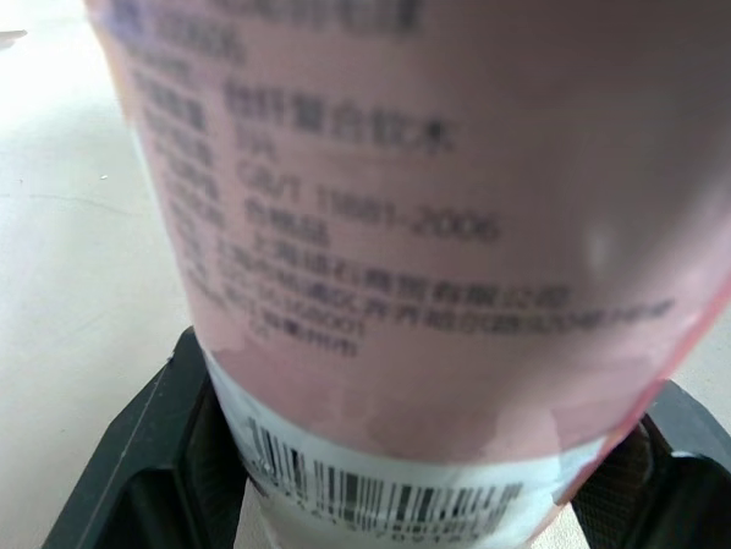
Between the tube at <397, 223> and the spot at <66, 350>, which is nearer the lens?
the tube at <397, 223>
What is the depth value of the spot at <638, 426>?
0.062m
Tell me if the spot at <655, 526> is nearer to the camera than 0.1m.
yes
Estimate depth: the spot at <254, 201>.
0.043m
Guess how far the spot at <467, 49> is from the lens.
0.034m
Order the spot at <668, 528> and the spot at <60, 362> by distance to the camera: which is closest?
the spot at <668, 528>
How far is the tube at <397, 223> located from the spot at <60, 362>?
0.110m
